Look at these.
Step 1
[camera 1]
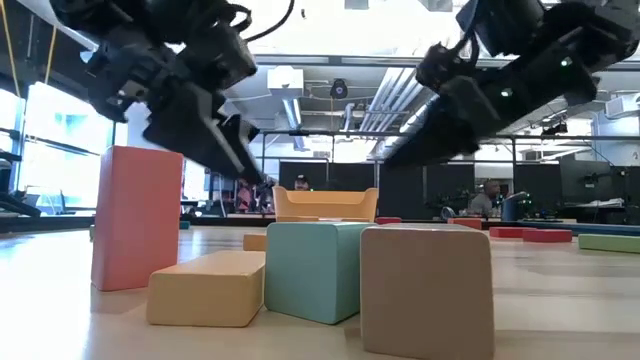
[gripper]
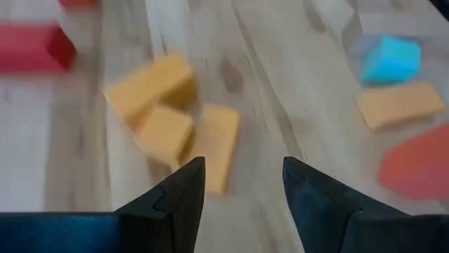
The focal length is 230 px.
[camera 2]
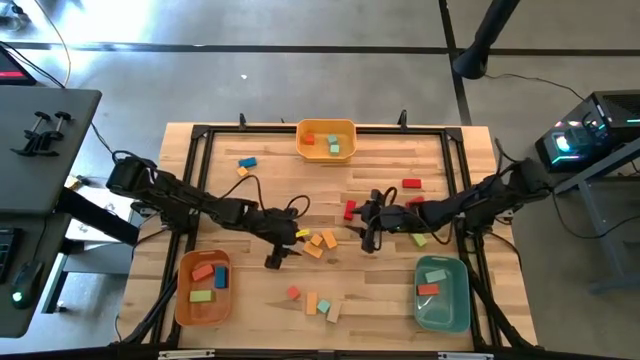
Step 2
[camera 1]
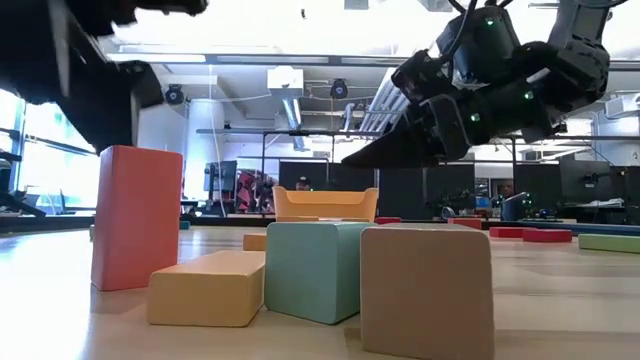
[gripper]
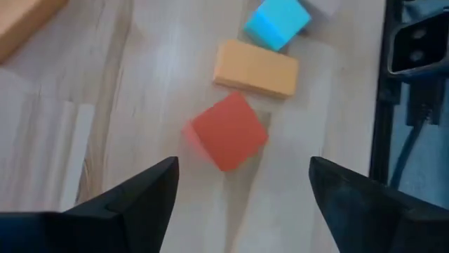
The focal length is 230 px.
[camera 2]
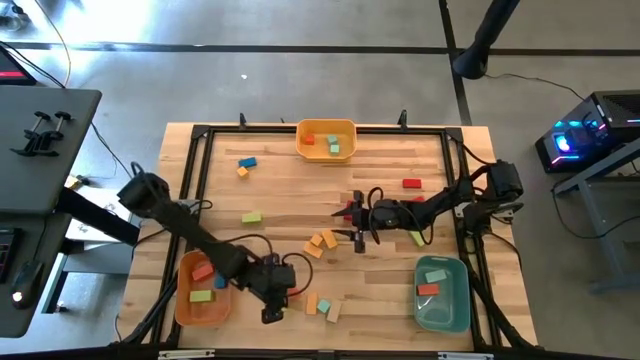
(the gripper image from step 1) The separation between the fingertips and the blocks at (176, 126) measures 0.059m.
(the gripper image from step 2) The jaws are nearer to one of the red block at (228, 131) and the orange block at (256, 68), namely the red block.
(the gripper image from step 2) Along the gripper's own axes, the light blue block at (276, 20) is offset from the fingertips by 0.023m to the right, 0.071m up and 0.068m forward.
